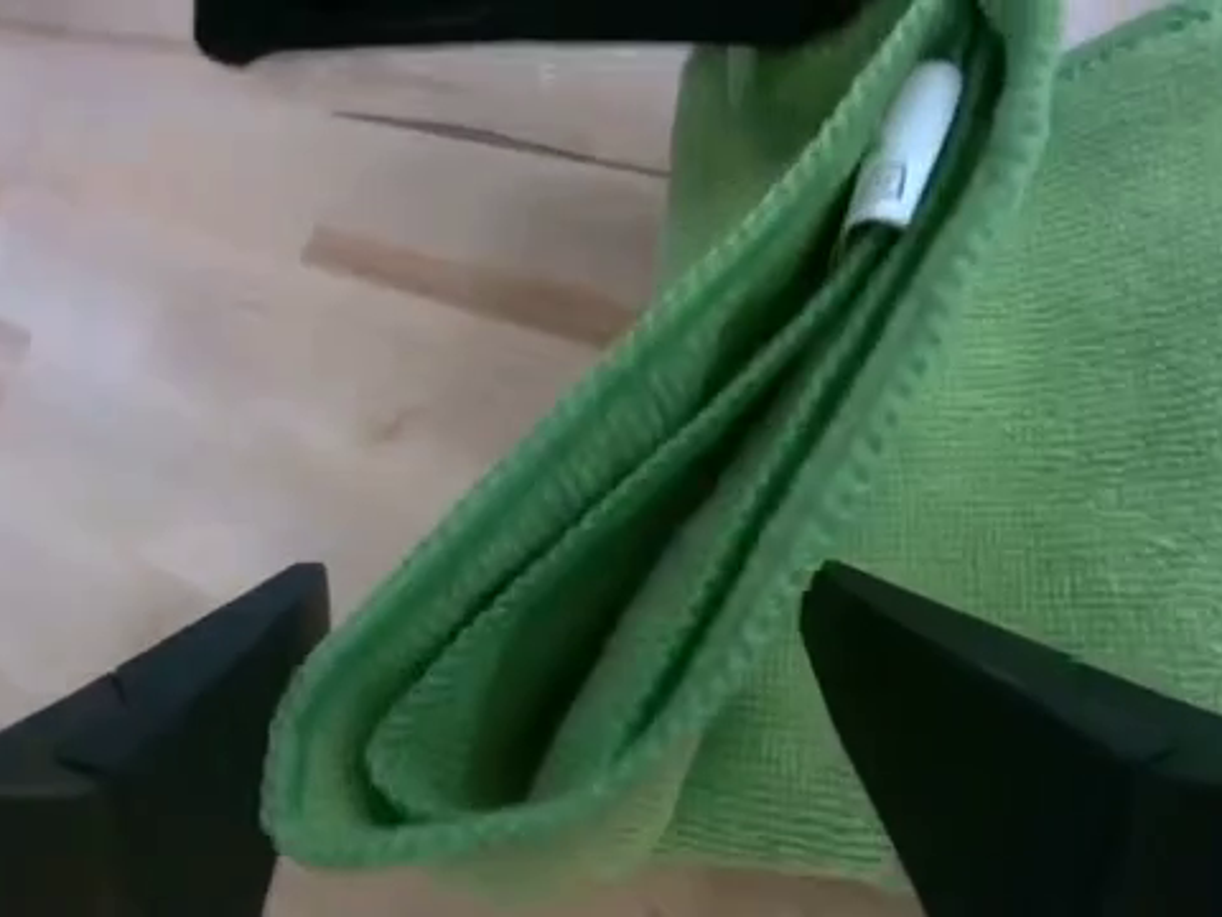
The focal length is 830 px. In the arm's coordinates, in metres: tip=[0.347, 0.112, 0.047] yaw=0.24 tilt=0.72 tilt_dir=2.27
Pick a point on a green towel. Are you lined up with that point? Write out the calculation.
Green towel: at (986, 403)
Spot straight below the gripper: (672, 627)
Gap right in the picture ≈ 0.058 m
Gap up in the picture ≈ 0.036 m
Picture right, in the arm's axes = (cos(yaw), sin(yaw)) = (cos(0.24), sin(0.24)) = (0.971, 0.238)
Picture up, in the arm's axes = (-sin(yaw), cos(yaw)) = (-0.238, 0.971)
Move = gap right * picture right + gap up * picture up = 0.058 * (0.971, 0.238) + 0.036 * (-0.238, 0.971) = (0.048, 0.049) m
New position = tip + move = (0.347, 0.112) + (0.048, 0.049) = (0.395, 0.161) m
Distance to move = sqrt(0.048^2 + 0.049^2) = 0.069 m
Lined up (within 0.02 m)? 0.069 >= 0.02, so no
